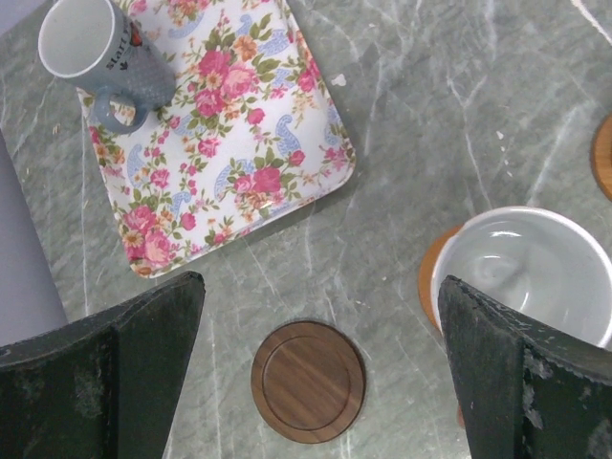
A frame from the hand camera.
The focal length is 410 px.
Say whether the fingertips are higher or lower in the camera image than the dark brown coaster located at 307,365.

Higher

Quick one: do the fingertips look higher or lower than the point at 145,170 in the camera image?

Lower

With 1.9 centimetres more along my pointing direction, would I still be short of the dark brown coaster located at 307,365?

Yep

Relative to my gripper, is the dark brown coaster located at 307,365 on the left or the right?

left

